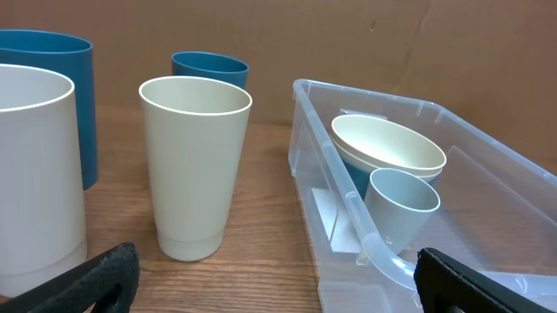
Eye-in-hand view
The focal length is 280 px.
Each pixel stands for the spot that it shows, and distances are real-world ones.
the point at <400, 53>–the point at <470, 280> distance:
0.60 meters.
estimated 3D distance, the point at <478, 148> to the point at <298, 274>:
0.32 meters.
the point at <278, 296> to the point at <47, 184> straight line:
0.21 meters.
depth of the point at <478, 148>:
0.40 meters.
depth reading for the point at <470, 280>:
0.07 meters.
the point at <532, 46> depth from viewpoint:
0.61 meters.
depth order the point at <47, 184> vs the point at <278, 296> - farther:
The point at <278, 296>.
